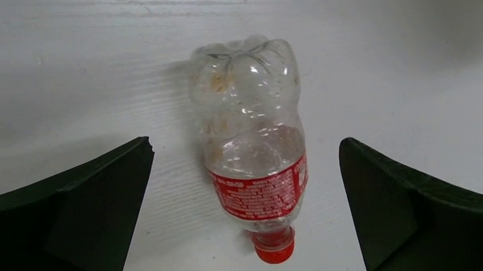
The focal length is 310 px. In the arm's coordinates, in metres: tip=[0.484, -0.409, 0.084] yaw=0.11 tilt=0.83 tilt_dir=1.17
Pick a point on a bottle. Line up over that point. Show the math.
Bottle: pixel (244, 84)
Where the gripper would land: (225, 132)
Gap right in the picture: about 0.006 m
Gap up in the picture: about 0.027 m
Picture right, in the arm's axes = (cos(yaw), sin(yaw)) = (cos(0.11), sin(0.11)) = (0.994, 0.110)
Picture up, in the arm's axes = (-sin(yaw), cos(yaw)) = (-0.110, 0.994)
Move = gap right * picture right + gap up * picture up = 0.006 * (0.994, 0.110) + 0.027 * (-0.110, 0.994) = (0.003, 0.027) m
New position = tip + move = (0.484, -0.409) + (0.003, 0.027) = (0.487, -0.382) m
Length of the move = sqrt(0.003^2 + 0.027^2) = 0.027 m
Lined up to begin with (within 0.02 m)? 0.027 >= 0.02, so no
